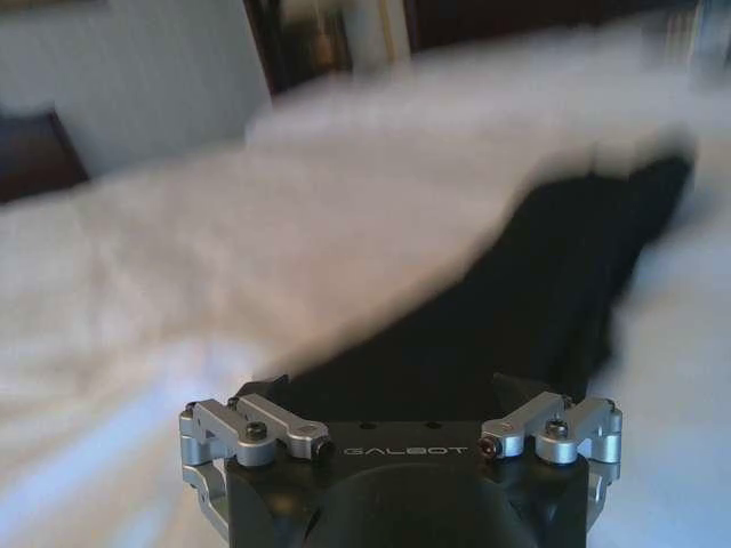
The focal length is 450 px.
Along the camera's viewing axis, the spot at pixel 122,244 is seventy-seven centimetres out.
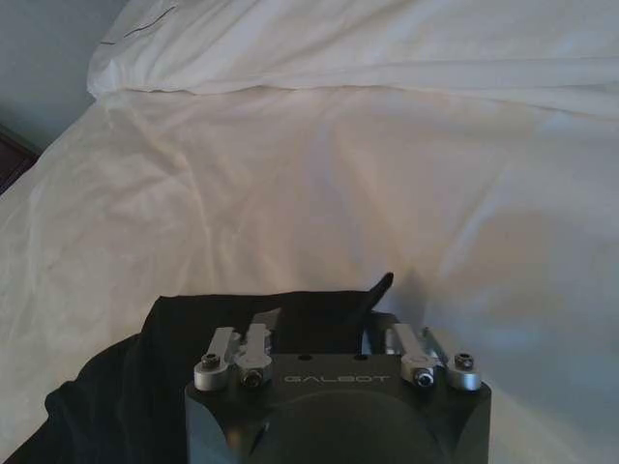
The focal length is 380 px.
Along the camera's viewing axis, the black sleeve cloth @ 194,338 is twenty-seven centimetres out.
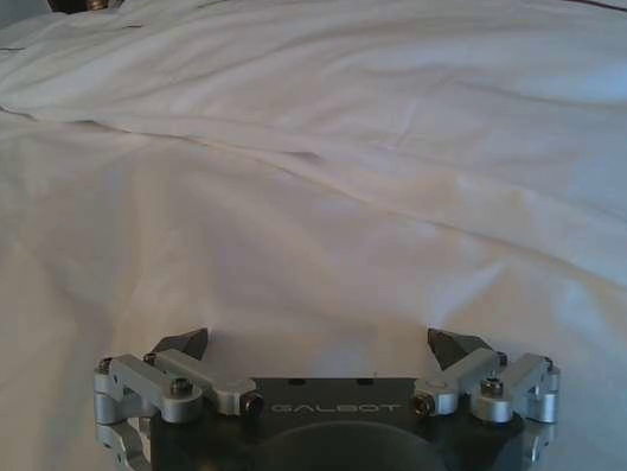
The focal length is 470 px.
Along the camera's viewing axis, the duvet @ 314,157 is thirty-one centimetres out.
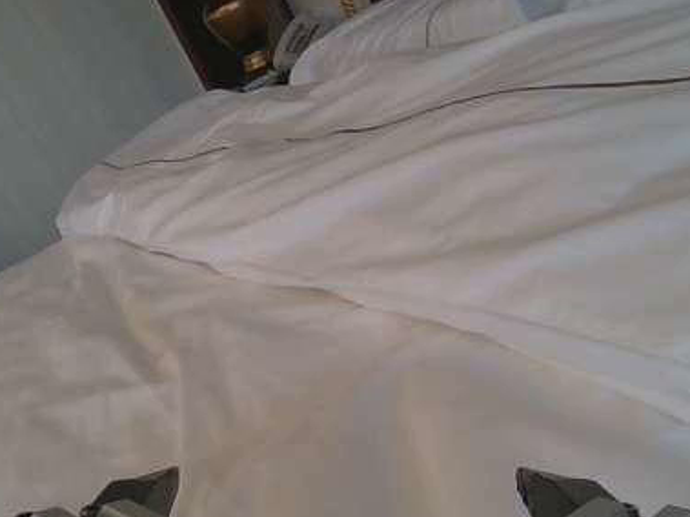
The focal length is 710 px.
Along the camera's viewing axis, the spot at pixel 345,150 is sixty-three centimetres out.
